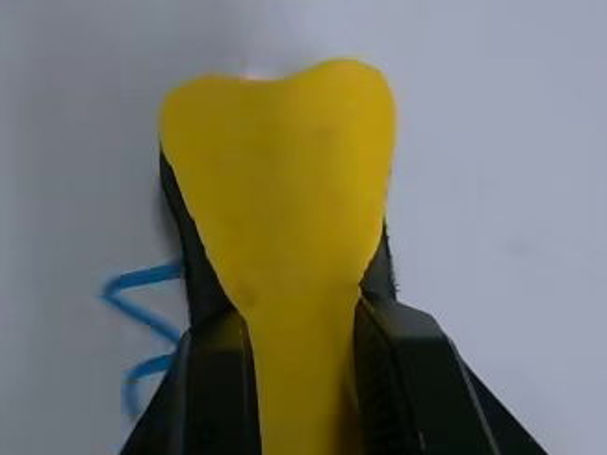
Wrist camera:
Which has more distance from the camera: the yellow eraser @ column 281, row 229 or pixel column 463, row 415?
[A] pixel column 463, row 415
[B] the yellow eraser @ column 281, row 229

[B] the yellow eraser @ column 281, row 229

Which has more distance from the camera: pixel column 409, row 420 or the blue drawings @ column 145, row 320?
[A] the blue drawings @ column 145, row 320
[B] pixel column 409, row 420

[A] the blue drawings @ column 145, row 320

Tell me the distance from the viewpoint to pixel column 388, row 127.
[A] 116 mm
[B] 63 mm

[A] 116 mm

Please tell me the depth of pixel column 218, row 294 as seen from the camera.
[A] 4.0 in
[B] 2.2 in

[A] 4.0 in

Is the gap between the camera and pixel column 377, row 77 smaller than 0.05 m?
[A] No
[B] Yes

[A] No

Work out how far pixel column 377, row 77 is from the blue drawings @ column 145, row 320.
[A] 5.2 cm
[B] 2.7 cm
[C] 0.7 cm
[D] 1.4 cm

[A] 5.2 cm

